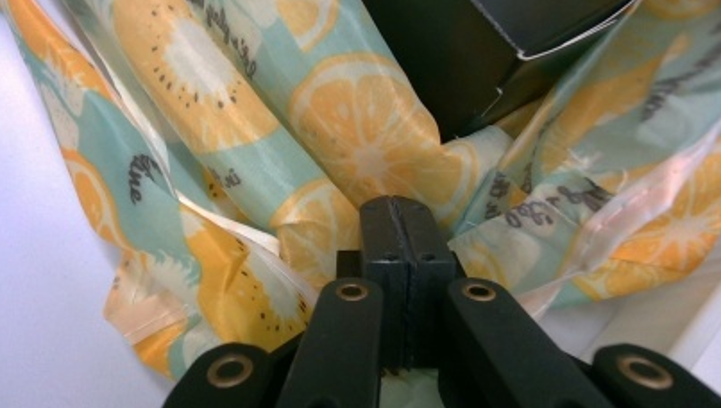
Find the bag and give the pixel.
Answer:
(364, 142)

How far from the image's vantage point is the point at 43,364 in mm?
88

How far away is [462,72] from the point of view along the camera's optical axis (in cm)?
9.7

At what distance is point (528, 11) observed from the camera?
0.278 feet

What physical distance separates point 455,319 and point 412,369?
0.022m

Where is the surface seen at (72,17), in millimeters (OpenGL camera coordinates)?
(-88, 57, -118)

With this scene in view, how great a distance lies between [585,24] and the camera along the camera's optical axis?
8.9 cm

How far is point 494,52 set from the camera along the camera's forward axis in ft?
0.279

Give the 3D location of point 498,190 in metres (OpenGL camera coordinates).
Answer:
(0.039, 0.004, -0.112)

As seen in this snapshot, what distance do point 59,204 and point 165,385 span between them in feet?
0.179

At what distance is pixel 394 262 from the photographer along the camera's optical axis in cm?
7.7

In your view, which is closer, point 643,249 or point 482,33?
point 482,33

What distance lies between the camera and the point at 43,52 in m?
0.110

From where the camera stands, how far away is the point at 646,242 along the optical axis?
11.1 centimetres

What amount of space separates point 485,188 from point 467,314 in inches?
2.20

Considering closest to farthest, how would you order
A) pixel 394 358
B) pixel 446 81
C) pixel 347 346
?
pixel 347 346, pixel 394 358, pixel 446 81

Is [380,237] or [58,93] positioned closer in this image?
[380,237]

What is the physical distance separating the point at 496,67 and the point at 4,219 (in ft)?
0.411

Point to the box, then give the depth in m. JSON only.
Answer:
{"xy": [478, 43], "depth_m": 0.087}
